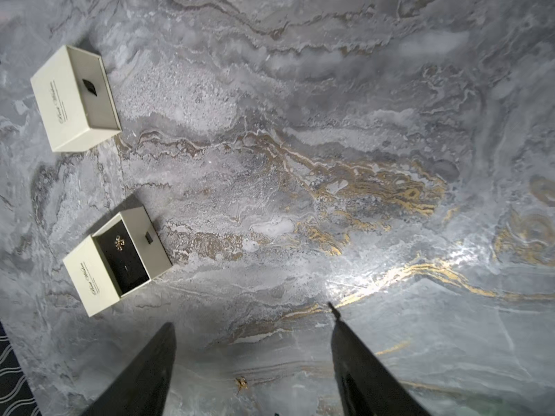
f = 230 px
camera to the spot at pixel <430, 117> longer than camera to the spot at pixel <37, 89>? Yes or no?
no
How far is the spot at pixel <326, 200> from me, looking through this camera? Tell me briefly.
18.8 centimeters from the camera.
I need to know which is nearer the camera, the spot at pixel <350, 289> or the spot at pixel <410, 14>. Tell me briefly.
The spot at pixel <410, 14>.
What's the depth of the spot at pixel <436, 173> in this frame? Tell me briefly.
16.1 centimeters, roughly.
Report the depth value at the spot at pixel <436, 177>. Tell me briefly.
Depth: 16.2 centimeters.
How far is the spot at pixel <410, 14> away from the spot at pixel <436, 173>? Tell me briefly.
My estimate is 9.3 centimeters.
